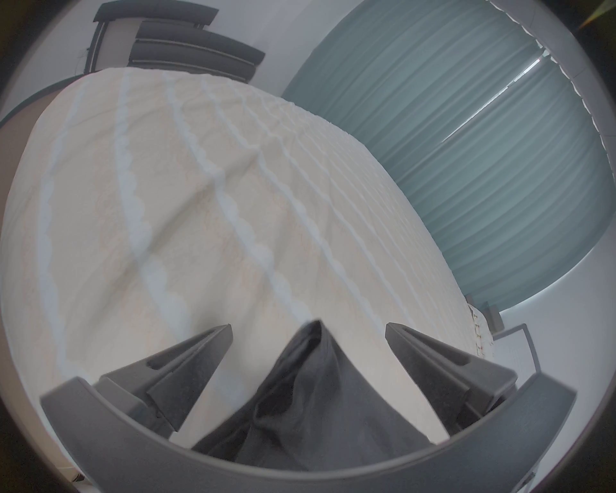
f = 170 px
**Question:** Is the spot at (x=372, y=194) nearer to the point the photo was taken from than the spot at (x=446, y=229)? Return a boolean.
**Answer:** True

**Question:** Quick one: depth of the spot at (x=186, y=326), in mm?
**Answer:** 76

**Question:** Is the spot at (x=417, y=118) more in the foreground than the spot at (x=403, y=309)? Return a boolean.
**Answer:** False

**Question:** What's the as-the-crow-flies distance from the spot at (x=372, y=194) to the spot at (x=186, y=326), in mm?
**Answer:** 477

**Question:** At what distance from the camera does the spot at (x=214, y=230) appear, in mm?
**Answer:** 115

